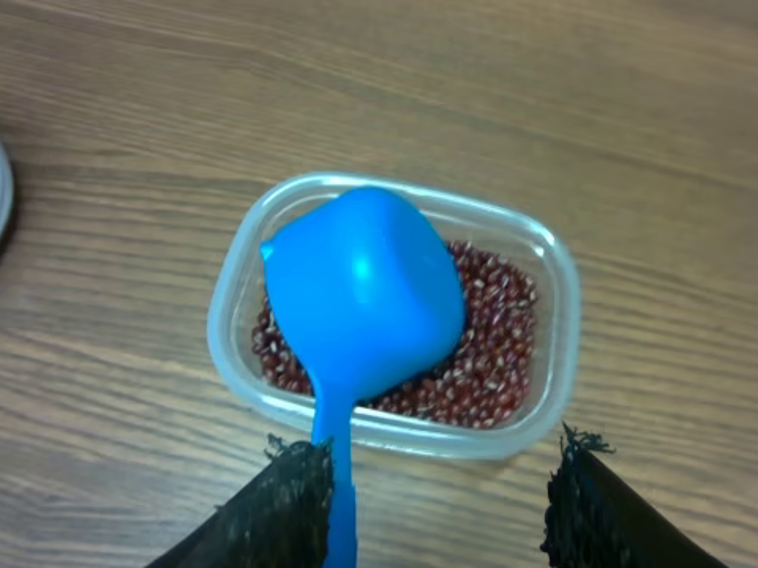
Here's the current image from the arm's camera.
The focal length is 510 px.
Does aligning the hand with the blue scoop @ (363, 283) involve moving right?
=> no
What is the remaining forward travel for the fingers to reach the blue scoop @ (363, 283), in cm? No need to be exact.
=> around 10 cm
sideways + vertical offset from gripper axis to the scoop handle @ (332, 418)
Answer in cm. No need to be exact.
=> left by 4 cm / down by 5 cm
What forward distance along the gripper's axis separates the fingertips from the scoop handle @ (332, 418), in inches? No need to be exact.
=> around 3 in
